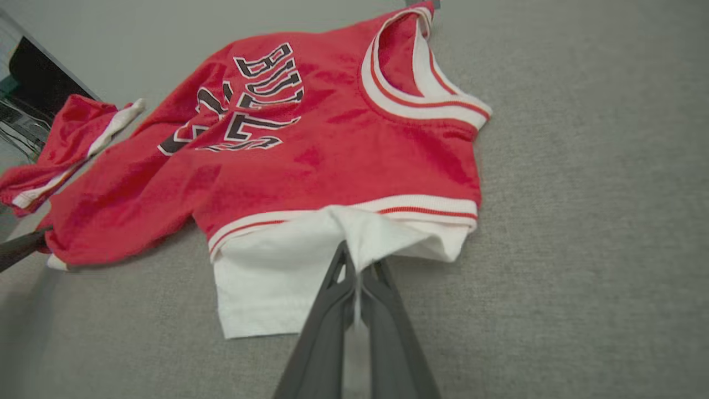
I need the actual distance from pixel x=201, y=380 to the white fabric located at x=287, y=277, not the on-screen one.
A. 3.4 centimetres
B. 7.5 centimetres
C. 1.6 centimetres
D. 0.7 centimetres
B.
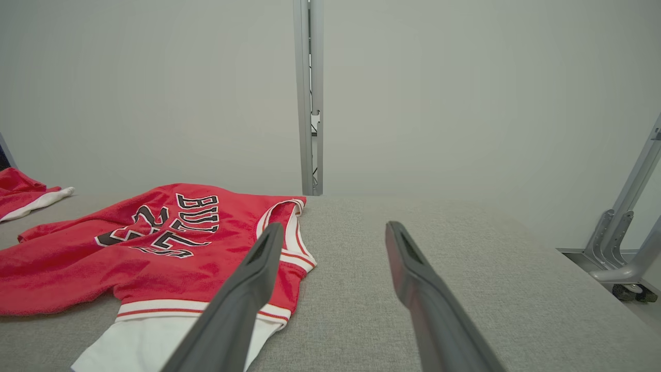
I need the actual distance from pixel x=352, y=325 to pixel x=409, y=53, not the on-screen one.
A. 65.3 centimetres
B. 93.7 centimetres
A.
